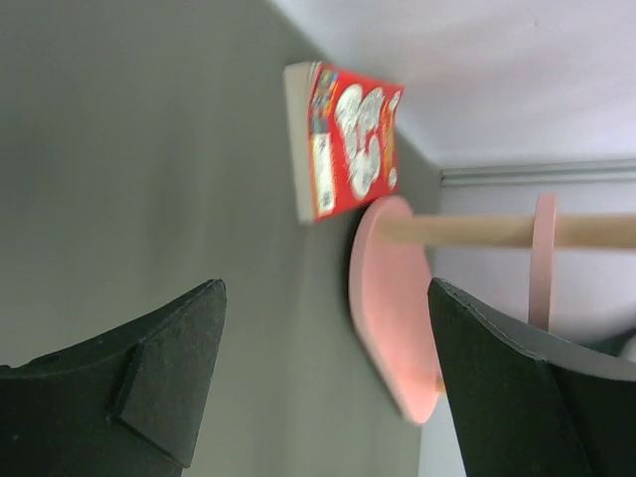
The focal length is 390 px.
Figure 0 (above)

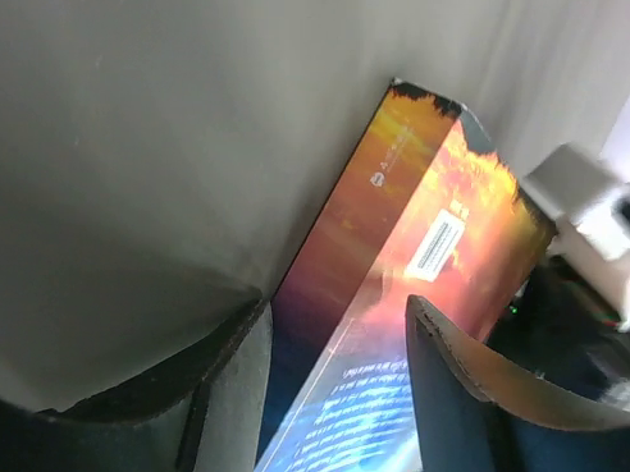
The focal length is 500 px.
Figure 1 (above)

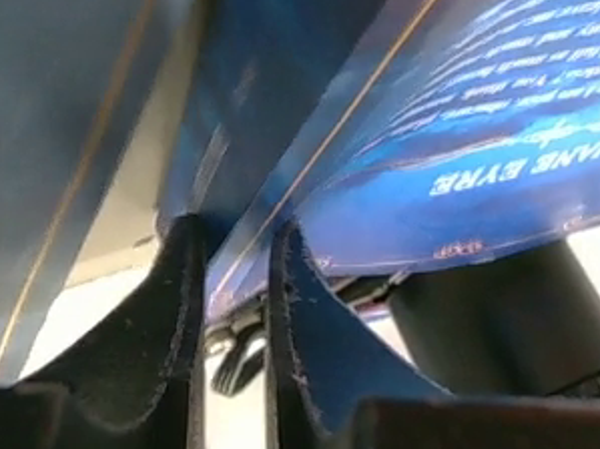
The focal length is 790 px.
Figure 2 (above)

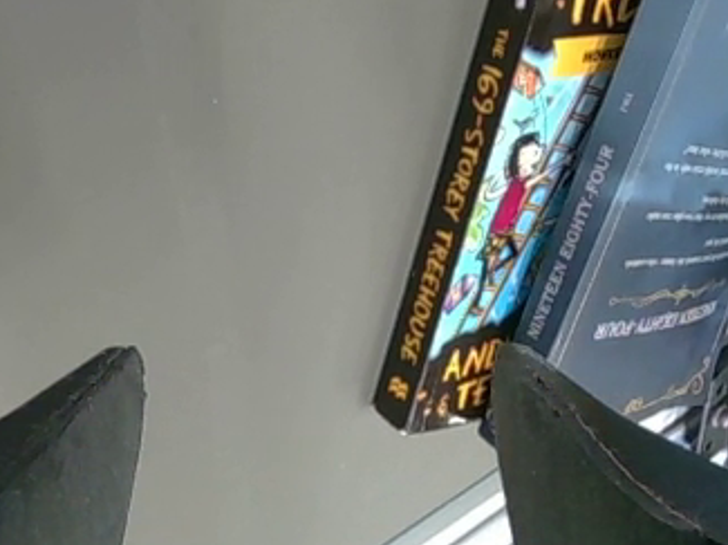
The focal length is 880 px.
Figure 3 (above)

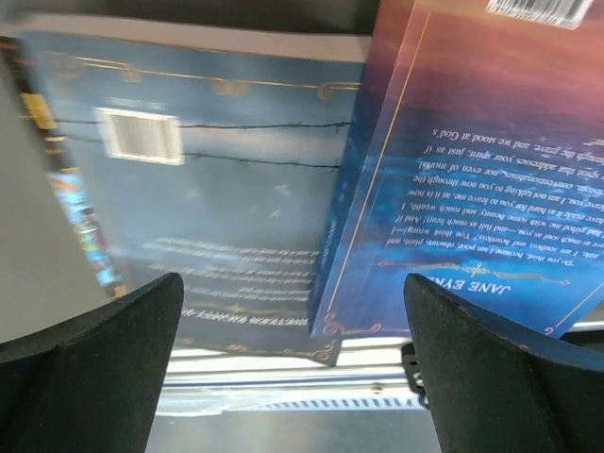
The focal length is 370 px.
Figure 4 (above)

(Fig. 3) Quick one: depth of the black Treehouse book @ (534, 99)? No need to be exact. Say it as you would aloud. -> Twenty-six centimetres
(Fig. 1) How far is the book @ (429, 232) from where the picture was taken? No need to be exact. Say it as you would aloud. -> Fifteen centimetres
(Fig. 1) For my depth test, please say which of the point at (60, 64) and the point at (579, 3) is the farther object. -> The point at (579, 3)
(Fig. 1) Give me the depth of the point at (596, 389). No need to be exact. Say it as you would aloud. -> Twenty centimetres
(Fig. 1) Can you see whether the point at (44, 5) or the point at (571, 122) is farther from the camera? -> The point at (571, 122)
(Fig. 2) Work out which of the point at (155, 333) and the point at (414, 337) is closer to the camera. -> The point at (155, 333)
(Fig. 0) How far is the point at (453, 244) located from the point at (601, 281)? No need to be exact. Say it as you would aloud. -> Forty-two centimetres
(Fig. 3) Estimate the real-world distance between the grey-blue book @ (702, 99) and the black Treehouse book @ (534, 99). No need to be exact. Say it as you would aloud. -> Six centimetres
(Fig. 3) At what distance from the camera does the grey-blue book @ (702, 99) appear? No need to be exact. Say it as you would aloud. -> Twenty-eight centimetres
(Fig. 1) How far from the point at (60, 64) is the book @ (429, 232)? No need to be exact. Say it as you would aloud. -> Eleven centimetres
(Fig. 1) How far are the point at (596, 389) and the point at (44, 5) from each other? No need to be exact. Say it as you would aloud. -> Twenty-two centimetres
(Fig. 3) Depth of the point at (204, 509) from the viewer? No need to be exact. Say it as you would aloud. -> Twenty-seven centimetres
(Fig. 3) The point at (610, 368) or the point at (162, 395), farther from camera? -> The point at (610, 368)
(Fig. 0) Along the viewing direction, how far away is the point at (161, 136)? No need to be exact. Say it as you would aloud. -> Twenty-three centimetres
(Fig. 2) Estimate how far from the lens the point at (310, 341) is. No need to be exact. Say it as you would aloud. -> Nine centimetres
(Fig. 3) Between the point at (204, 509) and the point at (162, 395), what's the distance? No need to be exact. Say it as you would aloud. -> Five centimetres
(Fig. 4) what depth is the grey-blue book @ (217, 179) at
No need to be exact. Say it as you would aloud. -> Seventeen centimetres
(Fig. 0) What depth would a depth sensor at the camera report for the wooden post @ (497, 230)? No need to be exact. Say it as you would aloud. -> Thirty-eight centimetres
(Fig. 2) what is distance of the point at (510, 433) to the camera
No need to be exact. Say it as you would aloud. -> Three centimetres
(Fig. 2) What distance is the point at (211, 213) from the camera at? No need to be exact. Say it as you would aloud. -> Thirteen centimetres
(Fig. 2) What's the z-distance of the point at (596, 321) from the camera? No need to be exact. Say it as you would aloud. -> Twenty-four centimetres
